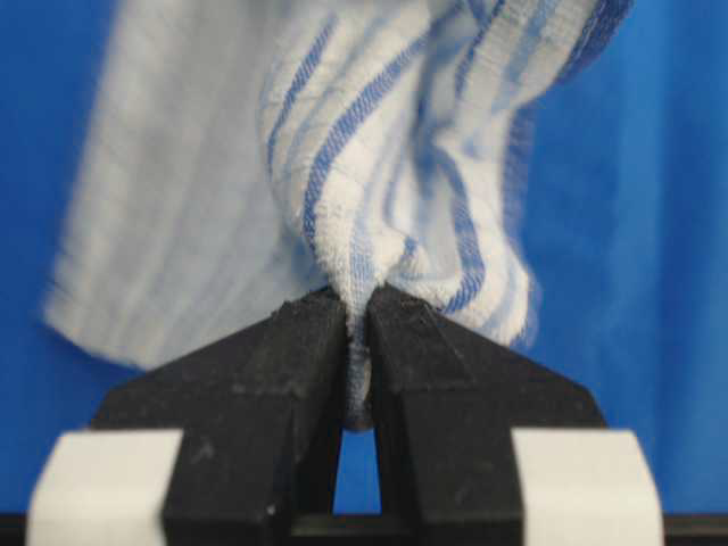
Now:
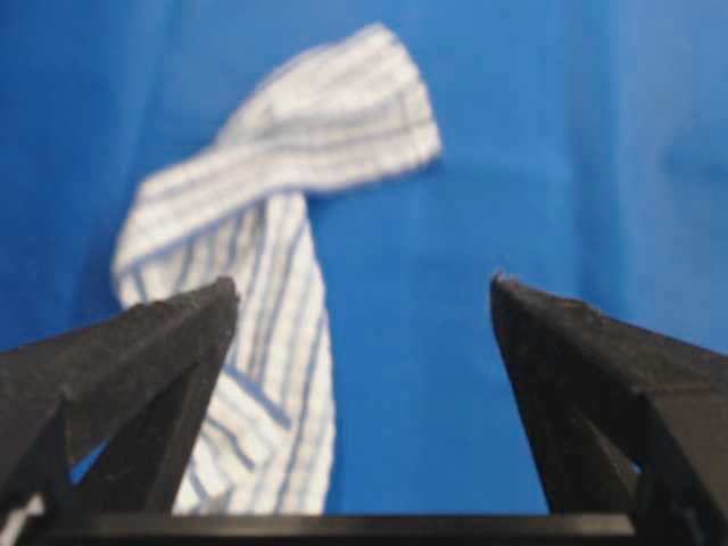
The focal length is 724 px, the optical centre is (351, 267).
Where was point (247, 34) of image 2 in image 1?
out of view
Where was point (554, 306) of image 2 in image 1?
on the gripper
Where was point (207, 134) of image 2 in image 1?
out of view
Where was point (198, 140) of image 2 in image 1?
out of view
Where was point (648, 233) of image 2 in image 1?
out of view
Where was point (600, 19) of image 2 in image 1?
out of view
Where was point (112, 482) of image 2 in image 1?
on the gripper
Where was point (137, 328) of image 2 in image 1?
on the gripper
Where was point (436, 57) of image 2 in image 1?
out of view
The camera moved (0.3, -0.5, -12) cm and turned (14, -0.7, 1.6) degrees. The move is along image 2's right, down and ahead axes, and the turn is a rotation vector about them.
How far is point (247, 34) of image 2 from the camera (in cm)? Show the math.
Match in image 1: out of view, so can't triangulate
Estimated depth ≈ 51.1 cm
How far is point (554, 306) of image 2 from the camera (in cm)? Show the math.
Match in image 1: it moves with the camera, so can't triangulate
Estimated depth ≈ 13.4 cm
